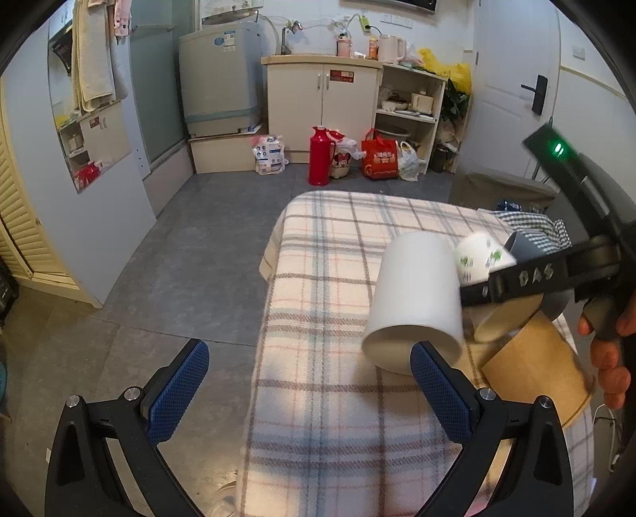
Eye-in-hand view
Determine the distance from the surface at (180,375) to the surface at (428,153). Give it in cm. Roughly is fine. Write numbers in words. two hundred one centimetres
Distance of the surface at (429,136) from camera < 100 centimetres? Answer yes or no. no
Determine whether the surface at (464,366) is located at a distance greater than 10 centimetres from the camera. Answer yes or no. yes
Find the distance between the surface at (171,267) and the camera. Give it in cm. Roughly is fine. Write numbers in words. ninety-three centimetres
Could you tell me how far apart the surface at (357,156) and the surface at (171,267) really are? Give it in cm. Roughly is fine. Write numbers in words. one hundred twenty-two centimetres
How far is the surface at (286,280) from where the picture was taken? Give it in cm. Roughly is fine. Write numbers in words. twenty-three centimetres
